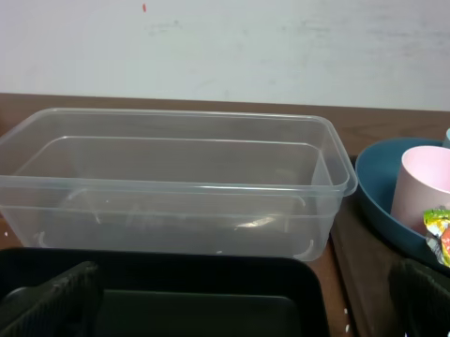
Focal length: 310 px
Whether the pink cup is to the gripper's right. Reply YES or NO. YES.
The pink cup is how far from the camera? 295 millimetres.
